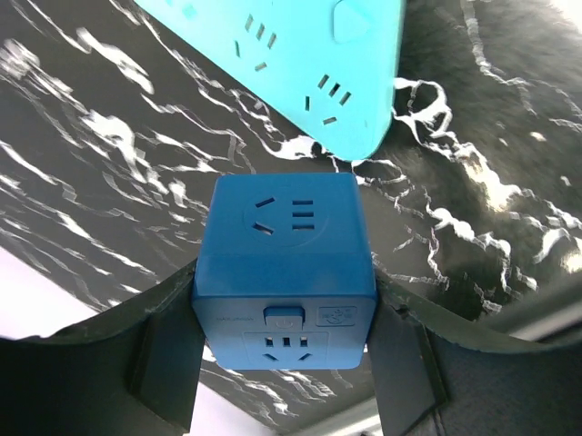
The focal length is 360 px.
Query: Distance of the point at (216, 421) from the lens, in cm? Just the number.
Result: 45.6
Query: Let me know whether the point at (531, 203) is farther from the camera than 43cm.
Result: No.
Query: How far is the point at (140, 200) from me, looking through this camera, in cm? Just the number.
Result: 28.6
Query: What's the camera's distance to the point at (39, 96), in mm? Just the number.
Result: 262
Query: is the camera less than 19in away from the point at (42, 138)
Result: Yes.
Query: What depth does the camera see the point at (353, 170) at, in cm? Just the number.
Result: 21.8
